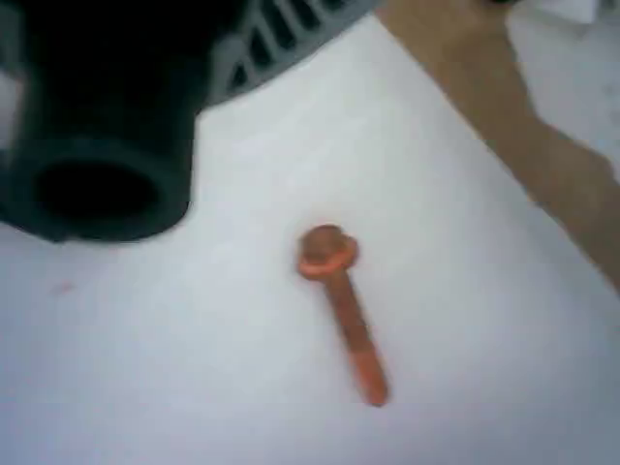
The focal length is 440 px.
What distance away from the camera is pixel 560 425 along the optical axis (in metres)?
0.23

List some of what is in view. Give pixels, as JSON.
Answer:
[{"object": "sleeve", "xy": [92, 189]}]
